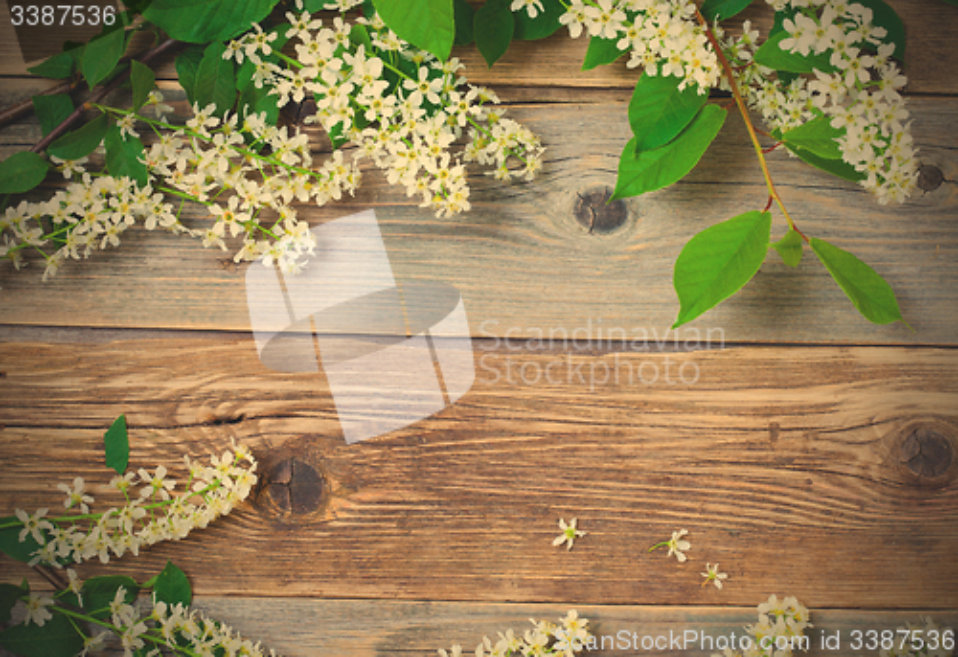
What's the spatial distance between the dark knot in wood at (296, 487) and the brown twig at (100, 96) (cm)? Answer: Approximately 20.2 cm.
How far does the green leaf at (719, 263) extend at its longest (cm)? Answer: Maybe 5.9 cm.
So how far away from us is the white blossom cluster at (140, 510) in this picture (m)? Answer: I'd estimate 0.298 m.
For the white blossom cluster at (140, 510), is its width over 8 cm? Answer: no
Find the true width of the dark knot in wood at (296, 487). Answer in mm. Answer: Close to 28 mm.
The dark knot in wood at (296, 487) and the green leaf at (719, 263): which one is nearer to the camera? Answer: The green leaf is closest.
